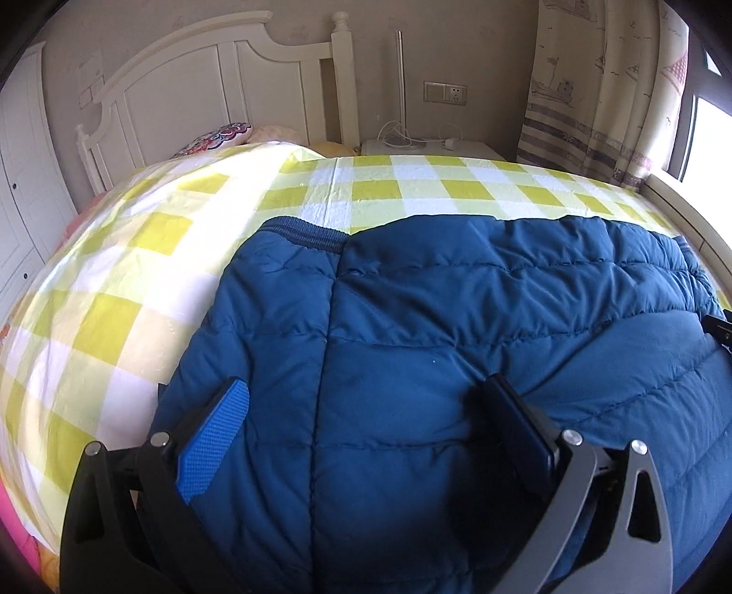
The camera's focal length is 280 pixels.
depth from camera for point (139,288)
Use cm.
17.3
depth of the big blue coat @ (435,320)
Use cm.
12.3
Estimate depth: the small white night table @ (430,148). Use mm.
859
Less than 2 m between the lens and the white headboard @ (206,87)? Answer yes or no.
Yes
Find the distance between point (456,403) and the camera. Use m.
0.101
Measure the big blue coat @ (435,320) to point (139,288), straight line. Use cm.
21.7
